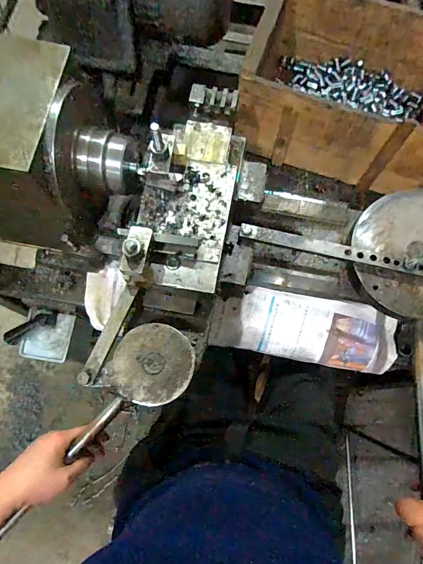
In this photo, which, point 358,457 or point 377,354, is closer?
point 377,354

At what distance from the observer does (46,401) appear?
4.200 ft

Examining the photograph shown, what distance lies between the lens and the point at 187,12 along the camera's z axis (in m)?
0.577

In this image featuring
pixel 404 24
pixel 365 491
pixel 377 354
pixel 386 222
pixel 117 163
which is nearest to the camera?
pixel 117 163

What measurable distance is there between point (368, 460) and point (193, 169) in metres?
1.188

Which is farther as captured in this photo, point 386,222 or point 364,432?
point 364,432

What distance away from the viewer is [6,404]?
4.204 ft

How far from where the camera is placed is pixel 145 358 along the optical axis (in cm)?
42.9

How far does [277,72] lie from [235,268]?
0.495 metres

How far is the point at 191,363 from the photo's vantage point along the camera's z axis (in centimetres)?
42.4

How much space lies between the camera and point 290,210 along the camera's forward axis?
55.7 cm

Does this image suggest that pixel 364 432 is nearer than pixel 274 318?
No

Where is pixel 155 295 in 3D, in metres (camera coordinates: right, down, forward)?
(-0.073, 0.021, 0.468)

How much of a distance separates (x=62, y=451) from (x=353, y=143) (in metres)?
0.634

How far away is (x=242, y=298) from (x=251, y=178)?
0.187 m

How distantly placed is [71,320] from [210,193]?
1.271 ft

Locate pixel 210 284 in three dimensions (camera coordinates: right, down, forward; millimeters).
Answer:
(0, 6, 432)

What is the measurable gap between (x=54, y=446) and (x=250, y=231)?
1.207 feet

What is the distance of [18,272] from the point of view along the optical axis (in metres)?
0.665

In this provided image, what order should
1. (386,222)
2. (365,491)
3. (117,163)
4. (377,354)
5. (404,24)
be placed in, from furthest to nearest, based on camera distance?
(365,491) → (404,24) → (377,354) → (386,222) → (117,163)

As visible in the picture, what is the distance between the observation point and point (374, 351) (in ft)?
1.881

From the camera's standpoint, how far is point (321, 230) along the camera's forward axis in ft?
1.838

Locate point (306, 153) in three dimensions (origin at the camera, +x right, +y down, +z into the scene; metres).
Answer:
(0.175, -0.228, 0.668)
